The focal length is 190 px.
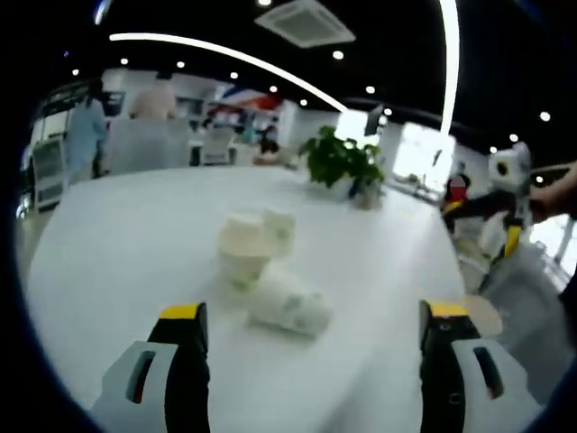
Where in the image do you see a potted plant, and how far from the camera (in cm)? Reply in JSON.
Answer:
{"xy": [342, 161], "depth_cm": 72.1}

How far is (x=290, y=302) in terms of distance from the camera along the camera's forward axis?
17.9cm

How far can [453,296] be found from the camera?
0.317 meters

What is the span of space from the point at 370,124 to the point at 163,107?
2.416 meters

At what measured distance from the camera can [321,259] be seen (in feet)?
1.203

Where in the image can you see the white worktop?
(117, 225)

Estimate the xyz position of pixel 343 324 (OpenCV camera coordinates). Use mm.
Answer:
(46, 134, 225)

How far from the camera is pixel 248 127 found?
11.260ft

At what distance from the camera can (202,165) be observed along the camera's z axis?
235.5cm

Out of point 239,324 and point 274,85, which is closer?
point 239,324

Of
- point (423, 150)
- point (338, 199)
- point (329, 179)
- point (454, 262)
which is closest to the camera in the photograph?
point (454, 262)

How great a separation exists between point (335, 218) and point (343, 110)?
6.088m

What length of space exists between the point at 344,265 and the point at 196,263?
26.6 centimetres

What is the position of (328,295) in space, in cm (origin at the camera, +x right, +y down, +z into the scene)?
(3.0, 11.0, 27.4)

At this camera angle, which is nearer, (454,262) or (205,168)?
(454,262)

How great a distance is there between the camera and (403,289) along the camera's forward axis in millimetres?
323

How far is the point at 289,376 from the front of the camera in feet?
0.471

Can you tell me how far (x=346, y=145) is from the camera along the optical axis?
2.363 feet

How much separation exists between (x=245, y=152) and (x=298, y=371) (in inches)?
118.67

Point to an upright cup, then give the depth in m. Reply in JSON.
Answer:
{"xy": [242, 248], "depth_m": 0.198}
